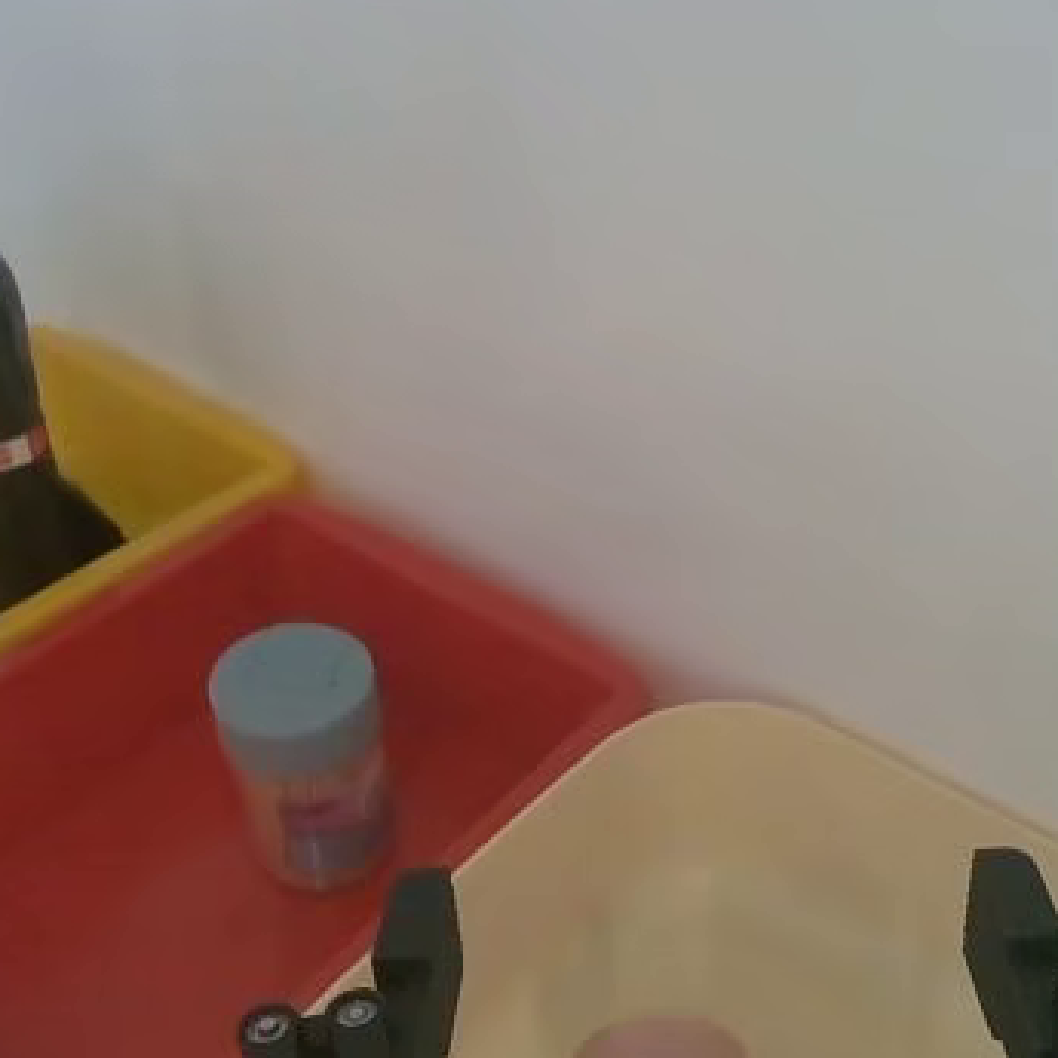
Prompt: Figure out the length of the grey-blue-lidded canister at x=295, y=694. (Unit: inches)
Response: Probably 3.5 inches.

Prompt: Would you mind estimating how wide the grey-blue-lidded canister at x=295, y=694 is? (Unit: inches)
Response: Looks like 1.7 inches.

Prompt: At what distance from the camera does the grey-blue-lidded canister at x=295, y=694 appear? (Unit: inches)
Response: Approximately 14.1 inches.

